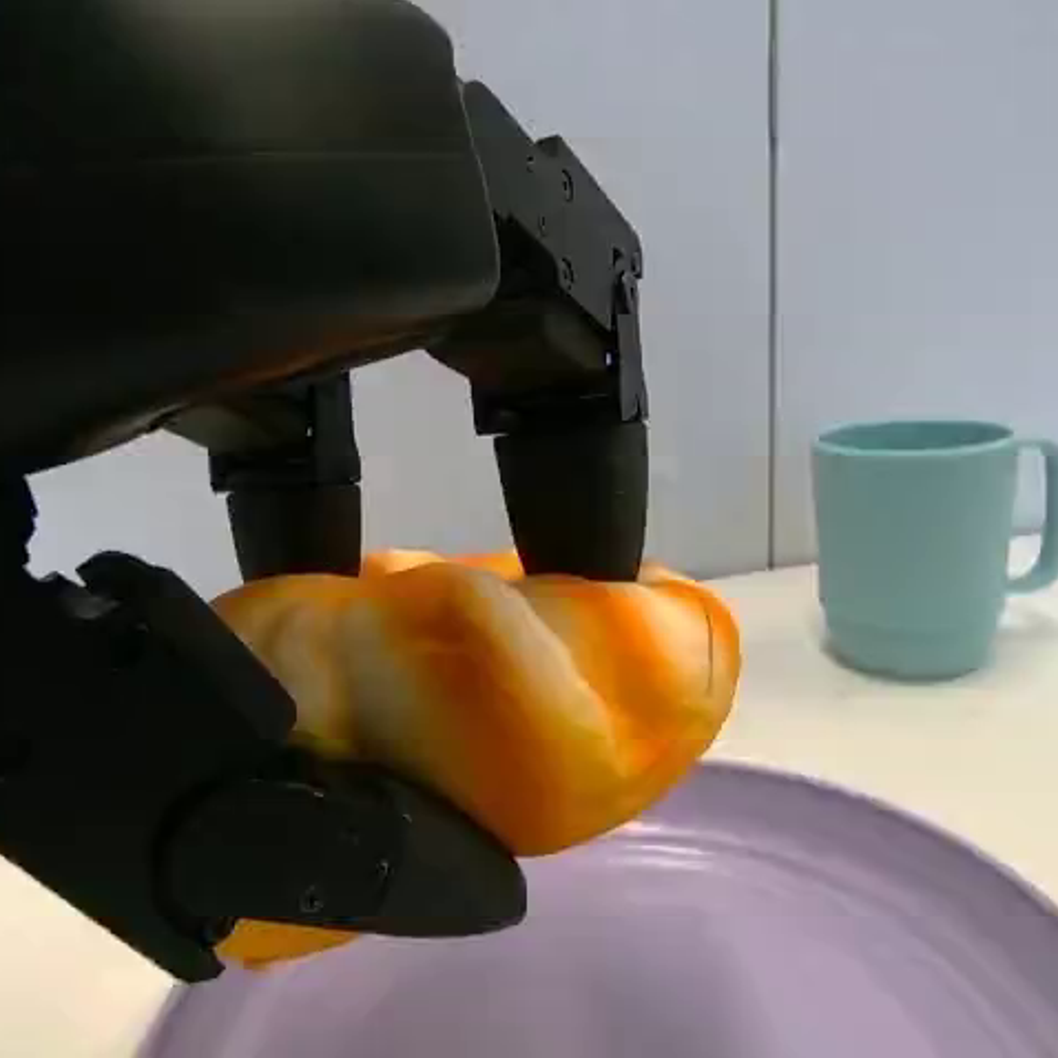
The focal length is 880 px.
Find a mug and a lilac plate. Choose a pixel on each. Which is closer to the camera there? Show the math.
Mug: at (915, 494), depth ≈ 31.0 cm
Lilac plate: at (773, 915), depth ≈ 21.9 cm
Compare the depths: 21.9 < 31.0
Closer to the camera: lilac plate
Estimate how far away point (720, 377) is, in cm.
43.6
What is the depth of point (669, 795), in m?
0.253
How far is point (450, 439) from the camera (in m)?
0.427
